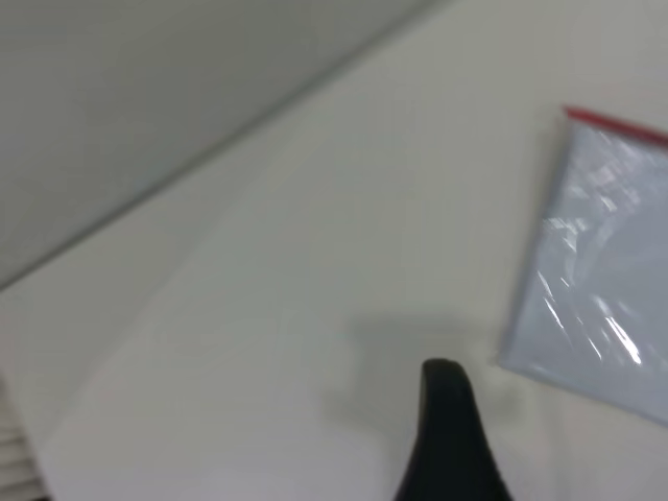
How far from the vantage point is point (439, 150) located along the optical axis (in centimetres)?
58.8

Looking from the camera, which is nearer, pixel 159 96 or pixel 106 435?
pixel 159 96

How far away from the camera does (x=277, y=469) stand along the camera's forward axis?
0.580 metres

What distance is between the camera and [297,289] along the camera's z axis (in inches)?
23.40

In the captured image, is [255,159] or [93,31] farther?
[255,159]

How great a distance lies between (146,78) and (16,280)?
287mm

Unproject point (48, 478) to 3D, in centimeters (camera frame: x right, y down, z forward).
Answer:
(-27.7, 20.9, 61.2)

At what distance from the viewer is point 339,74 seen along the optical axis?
61.3 cm

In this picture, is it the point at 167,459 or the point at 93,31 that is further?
the point at 167,459

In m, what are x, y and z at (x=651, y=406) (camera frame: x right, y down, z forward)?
(0.259, 0.124, 0.539)

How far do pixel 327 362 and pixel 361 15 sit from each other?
31.1cm

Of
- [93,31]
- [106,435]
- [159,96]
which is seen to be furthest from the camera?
[106,435]

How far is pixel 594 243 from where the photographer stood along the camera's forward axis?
554 mm

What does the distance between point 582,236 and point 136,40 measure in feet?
1.275

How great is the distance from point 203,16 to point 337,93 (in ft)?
0.615

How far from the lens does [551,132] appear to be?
572mm

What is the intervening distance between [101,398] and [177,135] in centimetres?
26.0

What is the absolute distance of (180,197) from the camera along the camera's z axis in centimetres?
62.3

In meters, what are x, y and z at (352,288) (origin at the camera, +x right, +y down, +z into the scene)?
(0.010, 0.028, 0.587)

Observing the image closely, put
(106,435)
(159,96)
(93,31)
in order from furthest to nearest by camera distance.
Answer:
1. (106,435)
2. (159,96)
3. (93,31)

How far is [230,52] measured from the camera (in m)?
0.500

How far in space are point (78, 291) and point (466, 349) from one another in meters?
0.373

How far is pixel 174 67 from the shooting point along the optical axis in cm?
47.8
